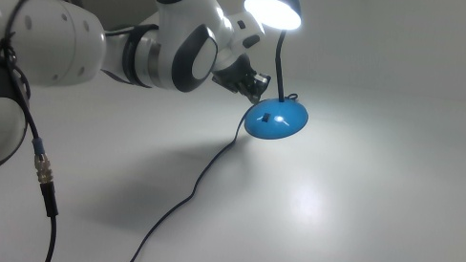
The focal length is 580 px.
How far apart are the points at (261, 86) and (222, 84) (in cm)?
9.6
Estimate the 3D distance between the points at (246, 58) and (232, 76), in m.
0.043
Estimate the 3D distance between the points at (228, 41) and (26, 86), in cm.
42.8
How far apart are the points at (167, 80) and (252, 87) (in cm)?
28.4
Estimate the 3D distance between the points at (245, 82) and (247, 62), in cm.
5.0
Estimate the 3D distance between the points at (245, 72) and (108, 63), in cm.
26.4
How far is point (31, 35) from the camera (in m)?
0.636
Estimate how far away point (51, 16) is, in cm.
66.3
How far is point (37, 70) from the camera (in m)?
0.658
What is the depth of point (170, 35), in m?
0.897
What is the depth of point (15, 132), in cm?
57.5
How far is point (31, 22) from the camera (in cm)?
63.8
